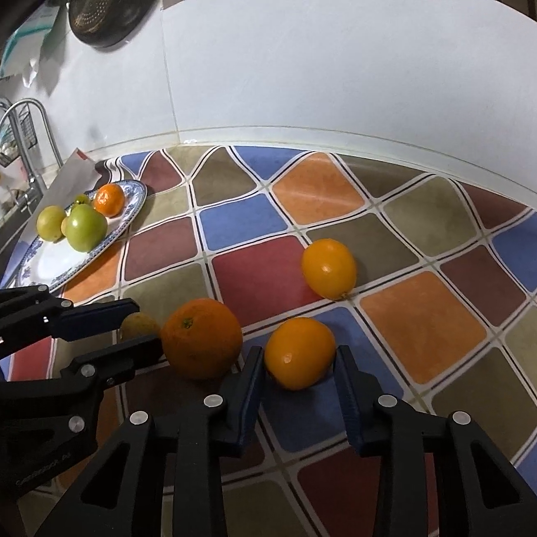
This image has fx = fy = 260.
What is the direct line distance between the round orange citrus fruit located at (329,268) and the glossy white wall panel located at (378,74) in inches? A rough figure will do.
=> 7
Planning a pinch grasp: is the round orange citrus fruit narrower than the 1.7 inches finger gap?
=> Yes.
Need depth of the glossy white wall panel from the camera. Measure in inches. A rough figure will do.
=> 6
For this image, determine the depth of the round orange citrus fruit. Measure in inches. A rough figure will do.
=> 6
